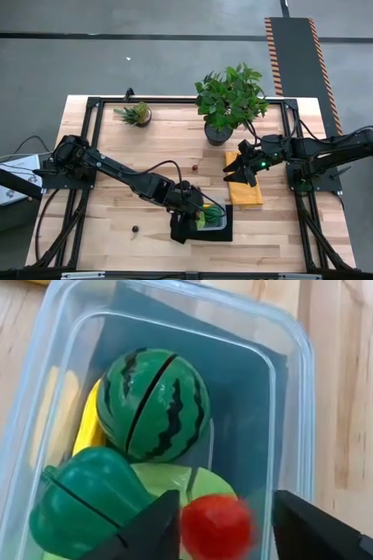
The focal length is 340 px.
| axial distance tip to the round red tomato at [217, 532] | 1.9 centimetres |
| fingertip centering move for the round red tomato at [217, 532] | 0.4 centimetres to the left; 2.2 centimetres down |
